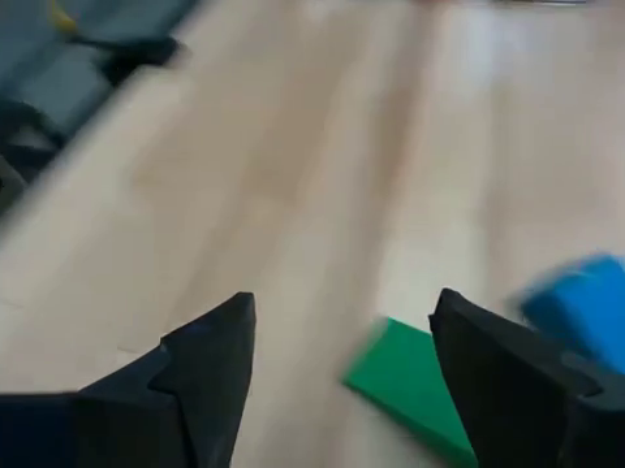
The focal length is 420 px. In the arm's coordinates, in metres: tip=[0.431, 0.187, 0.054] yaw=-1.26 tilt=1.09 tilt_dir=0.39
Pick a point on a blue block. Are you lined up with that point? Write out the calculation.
Blue block: pixel (611, 319)
Where the gripper would land if it went straight down: (358, 382)
Offset right in the picture ≈ 0.082 m
Offset up in the picture ≈ 0.010 m
Picture right, in the arm's axes = (cos(yaw), sin(yaw)) = (cos(-1.26), sin(-1.26)) = (0.306, -0.952)
Picture up, in the arm's axes = (-sin(yaw), cos(yaw)) = (0.952, 0.306)
Move = offset right × picture right + offset up × picture up = 0.082 × (0.306, -0.952) + 0.010 × (0.952, 0.306) = (0.035, -0.075) m
Goal = tip + move = (0.431, 0.187) + (0.035, -0.075) = (0.466, 0.112) m
Distance to move = √(0.035² + (-0.075)²) = 0.083 m
Lined up (within 0.02 m)? 0.083 ≥ 0.02, so no
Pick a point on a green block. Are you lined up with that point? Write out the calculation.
Green block: pixel (401, 382)
Where the gripper would land if it went straight down: (358, 382)
Offset right in the picture ≈ 0.014 m
Offset up in the picture ≈ -0.002 m
Picture right, in the arm's axes = (cos(yaw), sin(yaw)) = (cos(-1.26), sin(-1.26)) = (0.306, -0.952)
Picture up, in the arm's axes = (-sin(yaw), cos(yaw)) = (0.952, 0.306)
Move = offset right × picture right + offset up × picture up = 0.014 × (0.306, -0.952) + (-0.002) × (0.952, 0.306) = (0.002, -0.014) m
Goal = tip + move = (0.431, 0.187) + (0.002, -0.014) = (0.433, 0.173) m
Distance to move = √(0.002² + (-0.014)²) = 0.014 m
Lined up (within 0.02 m)? 0.014 < 0.02, so yes
